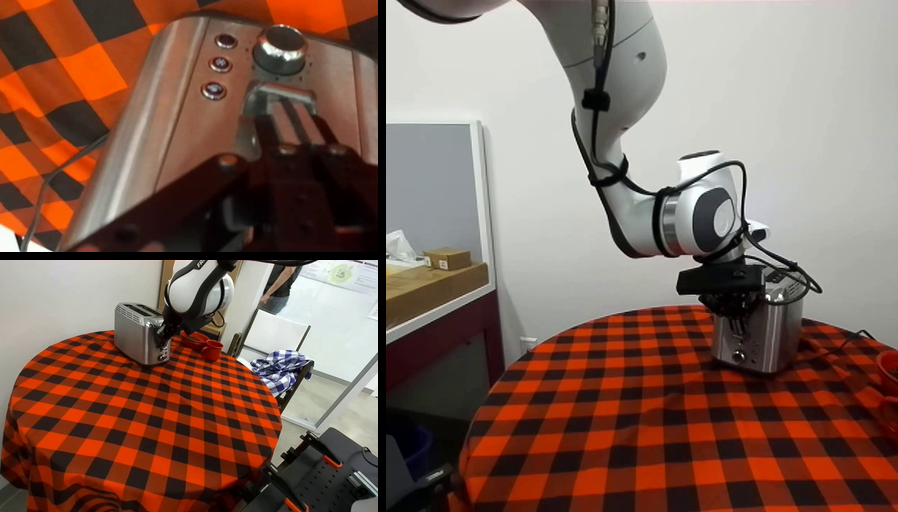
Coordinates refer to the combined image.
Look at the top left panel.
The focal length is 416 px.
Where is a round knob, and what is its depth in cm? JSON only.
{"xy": [281, 49], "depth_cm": 20.7}
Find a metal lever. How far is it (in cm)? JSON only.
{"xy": [285, 92], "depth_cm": 18.5}
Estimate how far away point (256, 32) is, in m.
0.234
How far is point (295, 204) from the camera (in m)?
0.097
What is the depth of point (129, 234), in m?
0.093
